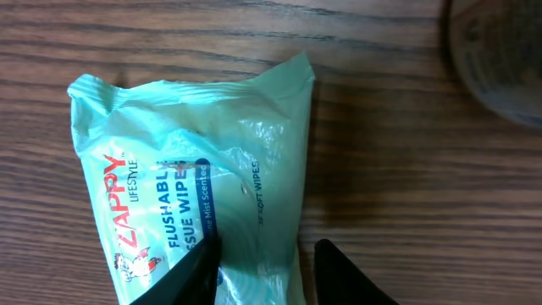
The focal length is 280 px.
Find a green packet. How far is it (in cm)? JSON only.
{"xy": [190, 147], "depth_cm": 8.3}
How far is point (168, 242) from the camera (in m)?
0.088
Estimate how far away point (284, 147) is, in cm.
8.4
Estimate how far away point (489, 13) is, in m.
0.065
